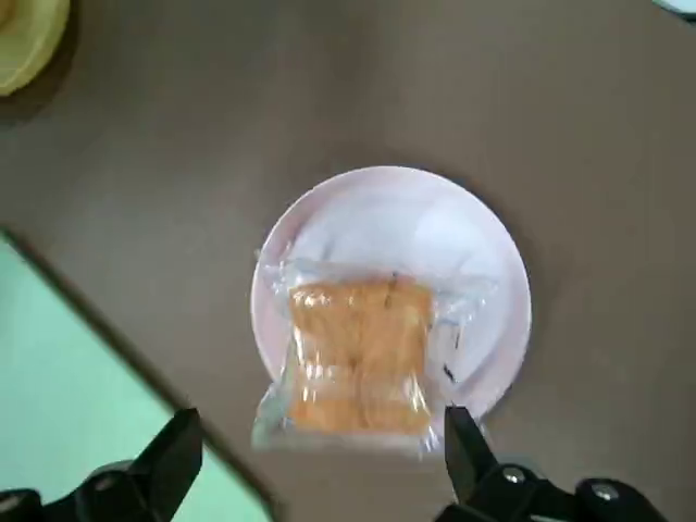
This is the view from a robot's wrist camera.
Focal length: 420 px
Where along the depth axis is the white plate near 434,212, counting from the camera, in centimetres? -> 28.6 centimetres
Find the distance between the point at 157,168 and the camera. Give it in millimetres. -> 332 millimetres
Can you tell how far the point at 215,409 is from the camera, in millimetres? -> 332 millimetres
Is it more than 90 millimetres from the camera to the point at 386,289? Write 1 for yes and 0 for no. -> 1
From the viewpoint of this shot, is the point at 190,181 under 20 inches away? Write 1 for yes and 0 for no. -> 1
